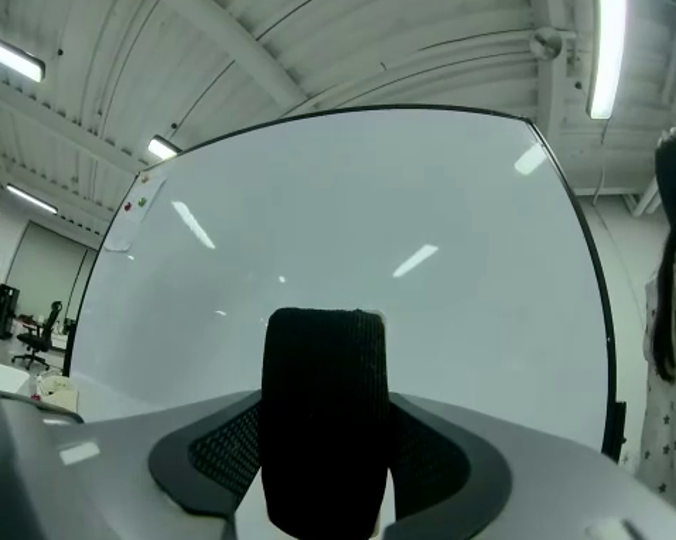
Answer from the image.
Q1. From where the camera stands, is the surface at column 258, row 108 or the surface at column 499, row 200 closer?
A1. surface at column 499, row 200

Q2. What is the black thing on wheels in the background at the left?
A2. An office chair.

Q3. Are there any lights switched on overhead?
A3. Yes, several long ceiling lights are on.

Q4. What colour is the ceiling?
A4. The ceiling is white.

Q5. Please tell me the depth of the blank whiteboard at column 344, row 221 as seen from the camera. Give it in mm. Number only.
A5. 288

